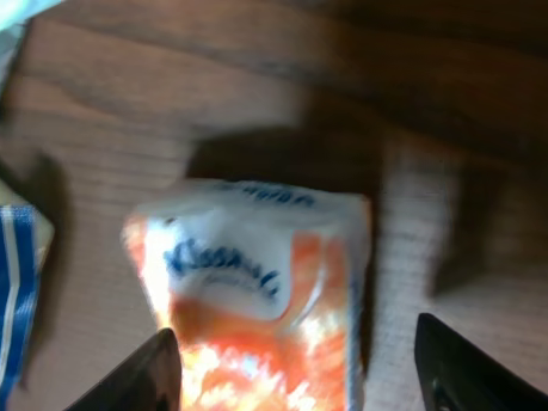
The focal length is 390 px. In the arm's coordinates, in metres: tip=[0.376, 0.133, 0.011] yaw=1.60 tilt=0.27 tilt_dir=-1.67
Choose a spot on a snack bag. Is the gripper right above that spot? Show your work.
Snack bag: at (248, 250)
Going straight down, the gripper lands at: (285, 355)
Offset right in the picture ≈ -0.006 m
Offset up in the picture ≈ 0.032 m
Picture right, in the arm's axes = (cos(yaw), sin(yaw)) = (cos(1.60), sin(1.60)) = (-0.029, 1.000)
Picture up, in the arm's axes = (-sin(yaw), cos(yaw)) = (-1.000, -0.029)
Move = offset right × picture right + offset up × picture up = -0.006 × (-0.029, 1.000) + 0.032 × (-1.000, -0.029) = (-0.032, -0.007) m
Target = tip + move = (0.376, 0.133) + (-0.032, -0.007) = (0.344, 0.126) m
Distance to move = √((-0.032)² + (-0.007)²) = 0.033 m
Lined up (within 0.02 m)? 0.033 ≥ 0.02, so no
